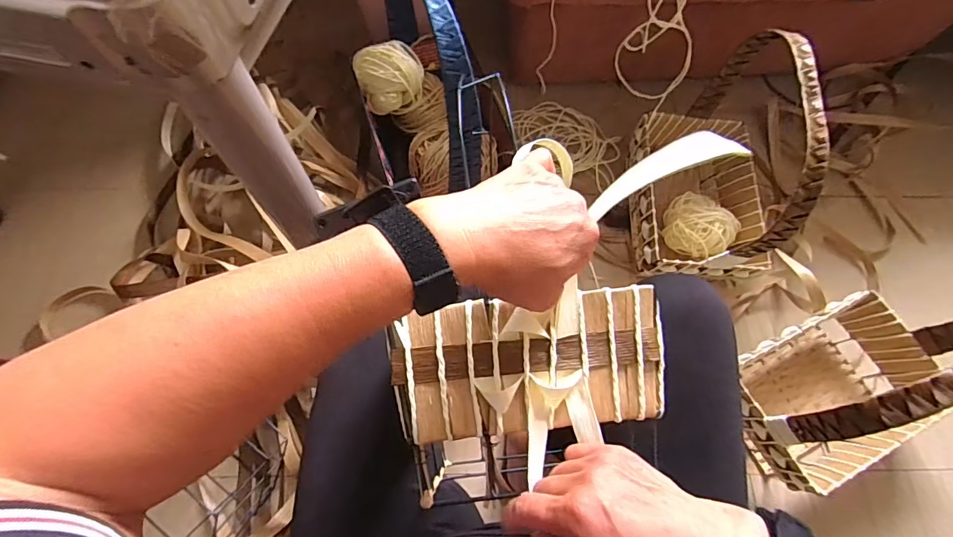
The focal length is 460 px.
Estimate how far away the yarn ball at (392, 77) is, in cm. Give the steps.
Edges: (390, 40), (390, 115)
True size ≈ 16.3 cm
Size in pixels = 115 − 40 = 75 px
Distance = focal length × true size / size in pixels = 460 × 16.3 / 75 = 100.0 cm
